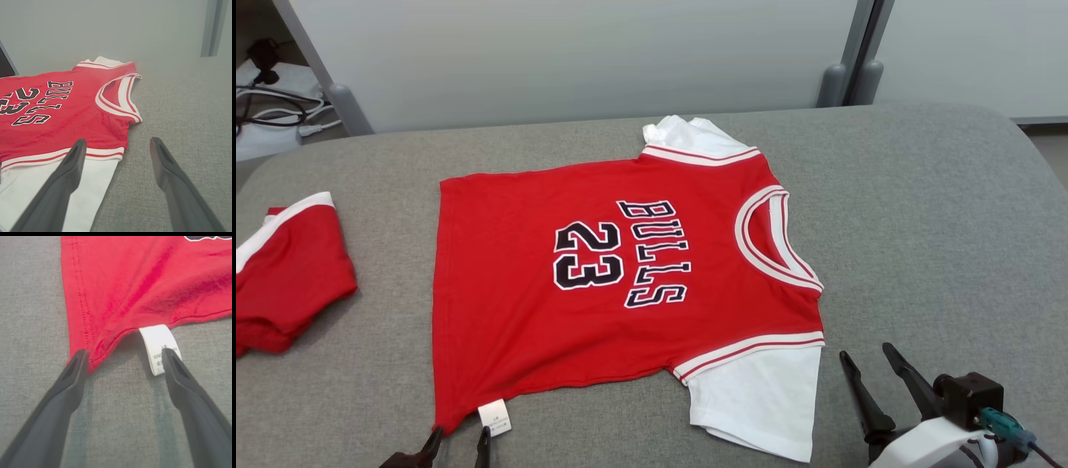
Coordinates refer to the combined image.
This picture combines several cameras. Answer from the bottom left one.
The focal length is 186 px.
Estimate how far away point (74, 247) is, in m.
0.208
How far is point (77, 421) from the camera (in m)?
0.114
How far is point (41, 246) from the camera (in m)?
0.214
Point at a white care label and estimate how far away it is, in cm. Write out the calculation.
Position in the image: (156, 344)
Endpoints: (147, 352), (177, 343)
Apparent span = √((177 − 147)² + (352 − 343)²) = 31 px
Physical span ≈ 2.1 cm
Distance = focal length × physical span / apparent span = 186 × 2.1 / 31 = 12.6 cm
